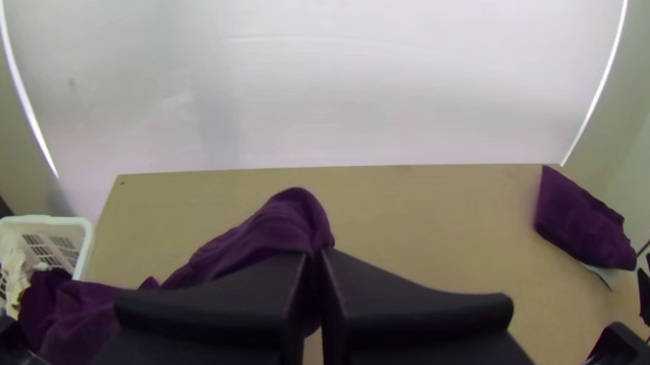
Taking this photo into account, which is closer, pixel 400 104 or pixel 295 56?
pixel 295 56

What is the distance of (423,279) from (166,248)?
0.397 meters

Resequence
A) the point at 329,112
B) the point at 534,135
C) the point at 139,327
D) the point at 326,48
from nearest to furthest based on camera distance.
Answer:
the point at 139,327
the point at 326,48
the point at 329,112
the point at 534,135

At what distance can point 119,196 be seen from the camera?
0.437m

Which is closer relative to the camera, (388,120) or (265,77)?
(265,77)

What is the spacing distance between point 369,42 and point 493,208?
422 mm

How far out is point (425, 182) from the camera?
0.553 m

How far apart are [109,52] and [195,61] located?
0.659 feet

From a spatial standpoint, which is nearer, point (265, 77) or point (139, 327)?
point (139, 327)

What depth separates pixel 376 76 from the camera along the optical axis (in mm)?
556

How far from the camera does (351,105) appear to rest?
597 mm

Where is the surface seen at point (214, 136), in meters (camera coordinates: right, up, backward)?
(-0.249, 0.105, -0.598)

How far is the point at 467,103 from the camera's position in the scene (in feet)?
2.059

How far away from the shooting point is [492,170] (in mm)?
612

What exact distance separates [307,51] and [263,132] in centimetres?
20.8

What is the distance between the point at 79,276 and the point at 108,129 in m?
0.388

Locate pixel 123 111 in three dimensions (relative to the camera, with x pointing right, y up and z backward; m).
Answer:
(-0.456, 0.163, -0.506)

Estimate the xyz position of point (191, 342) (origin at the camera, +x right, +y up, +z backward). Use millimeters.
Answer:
(-23, -28, -39)

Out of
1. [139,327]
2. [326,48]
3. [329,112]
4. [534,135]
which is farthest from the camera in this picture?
[534,135]

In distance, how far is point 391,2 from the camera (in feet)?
1.462

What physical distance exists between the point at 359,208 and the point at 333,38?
322 mm

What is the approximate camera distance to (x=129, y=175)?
0.481 m

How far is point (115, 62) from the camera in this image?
1.390ft
